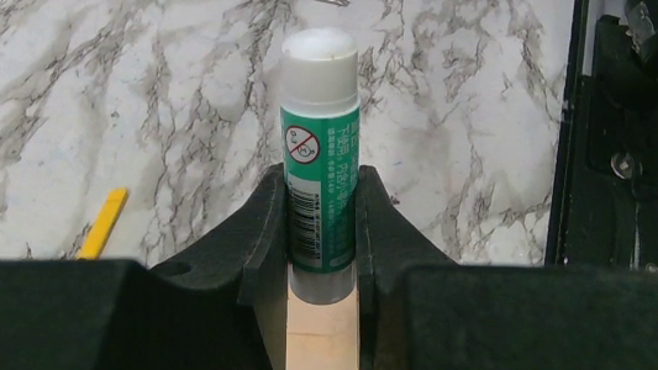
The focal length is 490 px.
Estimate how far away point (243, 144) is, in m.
0.455
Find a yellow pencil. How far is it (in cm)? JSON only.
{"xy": [101, 228], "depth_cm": 40.2}
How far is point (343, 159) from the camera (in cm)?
11.6
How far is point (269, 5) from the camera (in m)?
0.538
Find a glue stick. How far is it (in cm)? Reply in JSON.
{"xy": [321, 101], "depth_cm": 10.8}
